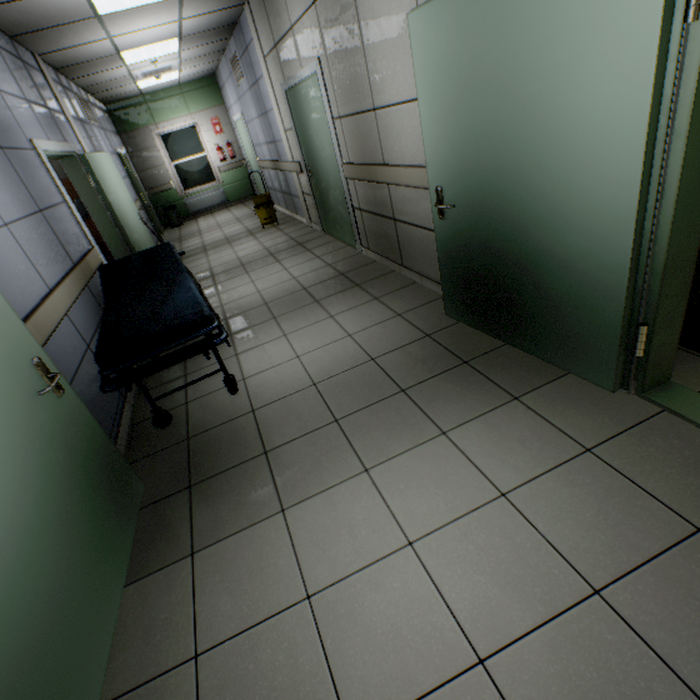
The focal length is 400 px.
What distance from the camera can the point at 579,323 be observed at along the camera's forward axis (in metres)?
2.25

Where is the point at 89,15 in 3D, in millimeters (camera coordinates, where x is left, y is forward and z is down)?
(2994, 4535, -3831)

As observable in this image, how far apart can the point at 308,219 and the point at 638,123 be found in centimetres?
632

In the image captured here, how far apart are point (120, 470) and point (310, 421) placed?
3.83 ft

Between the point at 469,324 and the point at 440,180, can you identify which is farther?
the point at 469,324

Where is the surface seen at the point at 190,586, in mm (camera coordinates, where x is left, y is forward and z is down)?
(764, 1865, 1132)

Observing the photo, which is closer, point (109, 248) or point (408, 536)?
point (408, 536)

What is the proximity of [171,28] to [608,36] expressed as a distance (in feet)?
21.9

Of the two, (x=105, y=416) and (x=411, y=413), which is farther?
(x=105, y=416)

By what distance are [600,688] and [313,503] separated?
52.0 inches

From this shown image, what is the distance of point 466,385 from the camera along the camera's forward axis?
264cm

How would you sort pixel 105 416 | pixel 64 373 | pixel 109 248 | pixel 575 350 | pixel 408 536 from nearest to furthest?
pixel 408 536 → pixel 575 350 → pixel 64 373 → pixel 105 416 → pixel 109 248

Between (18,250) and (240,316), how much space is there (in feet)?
7.23

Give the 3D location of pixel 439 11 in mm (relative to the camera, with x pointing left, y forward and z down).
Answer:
(-474, 2190, -1808)

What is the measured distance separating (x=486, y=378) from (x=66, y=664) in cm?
250

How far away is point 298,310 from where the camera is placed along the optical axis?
14.2ft

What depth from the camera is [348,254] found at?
5.55 m

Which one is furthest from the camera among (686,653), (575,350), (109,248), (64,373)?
(109,248)

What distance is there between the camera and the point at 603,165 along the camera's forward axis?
1.79 meters

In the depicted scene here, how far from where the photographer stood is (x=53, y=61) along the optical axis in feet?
18.7

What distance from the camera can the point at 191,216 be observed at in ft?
39.7

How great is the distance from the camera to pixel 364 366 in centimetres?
310

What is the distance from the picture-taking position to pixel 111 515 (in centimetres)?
202
